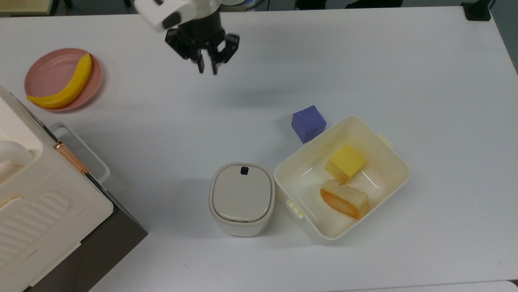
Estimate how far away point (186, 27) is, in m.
0.573
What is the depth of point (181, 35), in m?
0.630
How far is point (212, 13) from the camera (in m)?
0.564
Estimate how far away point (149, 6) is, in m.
0.518
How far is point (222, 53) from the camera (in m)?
0.679
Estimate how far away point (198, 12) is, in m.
0.535
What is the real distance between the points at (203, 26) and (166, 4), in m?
0.074
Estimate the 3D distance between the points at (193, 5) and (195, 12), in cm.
1.5
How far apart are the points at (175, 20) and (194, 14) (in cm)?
2.9
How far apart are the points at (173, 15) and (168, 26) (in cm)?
2.0
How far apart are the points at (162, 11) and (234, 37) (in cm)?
15.8
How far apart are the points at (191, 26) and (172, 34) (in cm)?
8.5
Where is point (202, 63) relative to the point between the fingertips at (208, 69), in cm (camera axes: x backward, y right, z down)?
0.9, -1.0, -1.0
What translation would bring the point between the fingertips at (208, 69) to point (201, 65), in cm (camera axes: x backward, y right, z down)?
1.8, -1.2, -0.5
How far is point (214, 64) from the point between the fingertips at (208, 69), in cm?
3.6
